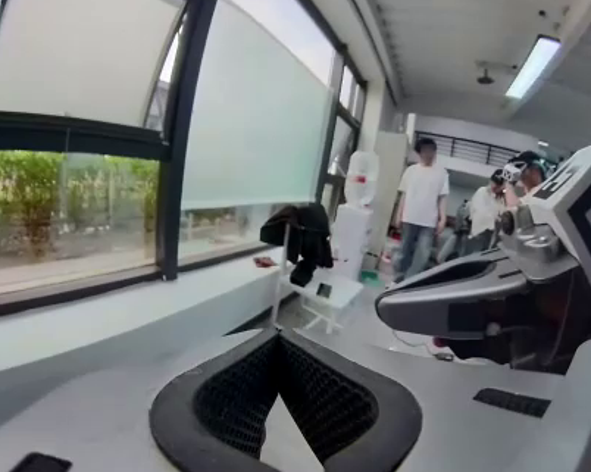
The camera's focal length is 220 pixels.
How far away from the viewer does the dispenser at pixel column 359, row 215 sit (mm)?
Maybe 1811mm.
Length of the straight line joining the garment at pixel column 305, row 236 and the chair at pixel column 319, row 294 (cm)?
Close to 32.8cm.
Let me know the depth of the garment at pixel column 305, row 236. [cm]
122.0cm from the camera.
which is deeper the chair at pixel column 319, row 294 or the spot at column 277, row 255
Looks like the spot at column 277, row 255.
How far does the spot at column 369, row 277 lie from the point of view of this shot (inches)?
Depth: 106.5in.
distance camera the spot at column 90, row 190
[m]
Approximately 0.661m.
